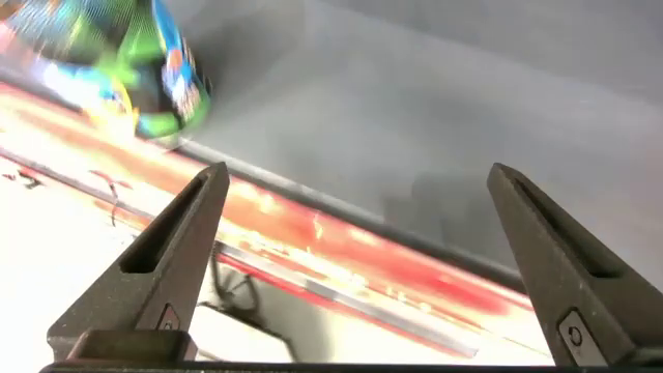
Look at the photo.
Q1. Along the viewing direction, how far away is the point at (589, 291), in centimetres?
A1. 7 cm

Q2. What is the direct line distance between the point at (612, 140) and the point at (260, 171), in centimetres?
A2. 22 cm

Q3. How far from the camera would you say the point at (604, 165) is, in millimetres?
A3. 202 mm

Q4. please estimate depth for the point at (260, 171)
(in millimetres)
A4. 198 mm

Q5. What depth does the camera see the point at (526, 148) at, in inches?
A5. 8 in

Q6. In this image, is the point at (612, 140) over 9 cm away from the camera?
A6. Yes

